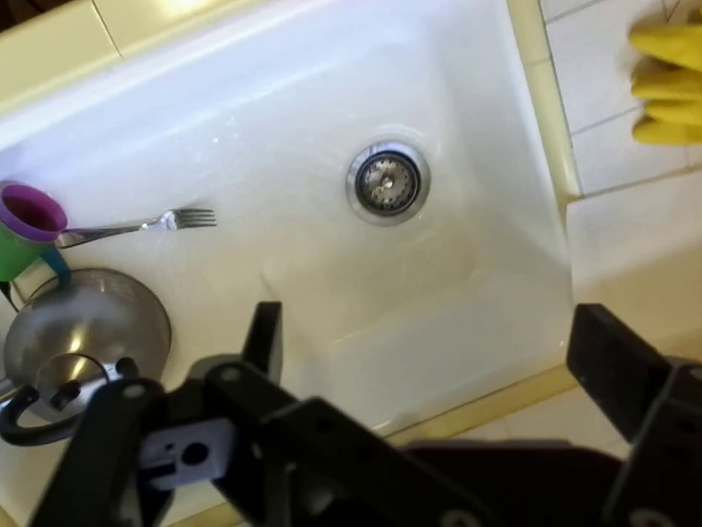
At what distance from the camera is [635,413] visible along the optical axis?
0.132 m

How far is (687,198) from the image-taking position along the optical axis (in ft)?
1.926

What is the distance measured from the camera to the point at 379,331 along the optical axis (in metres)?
0.760

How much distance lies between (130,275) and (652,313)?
25.01 inches

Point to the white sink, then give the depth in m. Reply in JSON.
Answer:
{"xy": [290, 146], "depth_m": 0.663}

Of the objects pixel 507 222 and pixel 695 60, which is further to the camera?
pixel 507 222

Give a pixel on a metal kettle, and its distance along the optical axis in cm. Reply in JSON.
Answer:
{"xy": [93, 321], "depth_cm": 60.7}

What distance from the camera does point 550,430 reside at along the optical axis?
0.598 metres

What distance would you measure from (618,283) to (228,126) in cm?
48.2

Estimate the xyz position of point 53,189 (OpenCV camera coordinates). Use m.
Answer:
(-0.362, -0.090, 0.636)

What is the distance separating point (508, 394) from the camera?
0.640 meters

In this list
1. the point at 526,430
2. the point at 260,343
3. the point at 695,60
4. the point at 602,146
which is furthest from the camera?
the point at 526,430

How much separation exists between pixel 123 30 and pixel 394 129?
0.335 meters

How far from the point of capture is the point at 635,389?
13.0cm

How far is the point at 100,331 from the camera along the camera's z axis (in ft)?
1.989

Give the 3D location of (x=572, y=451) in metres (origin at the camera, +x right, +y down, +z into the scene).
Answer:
(0.039, 0.033, 0.097)

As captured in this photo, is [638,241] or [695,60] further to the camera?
[638,241]

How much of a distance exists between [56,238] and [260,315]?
62.3cm

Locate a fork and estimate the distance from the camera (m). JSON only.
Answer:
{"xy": [172, 220], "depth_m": 0.673}

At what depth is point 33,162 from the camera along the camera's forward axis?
603mm
